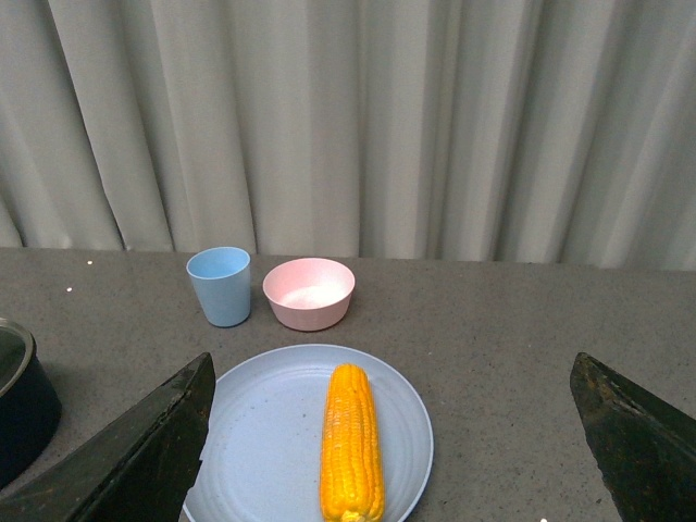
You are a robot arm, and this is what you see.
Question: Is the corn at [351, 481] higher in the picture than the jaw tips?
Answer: No

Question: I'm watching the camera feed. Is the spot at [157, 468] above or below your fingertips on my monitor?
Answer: Below

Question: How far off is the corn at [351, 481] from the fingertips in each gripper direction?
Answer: Left 0.6 cm, down 22.9 cm, forward 12.2 cm

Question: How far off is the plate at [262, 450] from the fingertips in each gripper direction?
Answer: Left 8.7 cm, down 27.3 cm, forward 18.0 cm

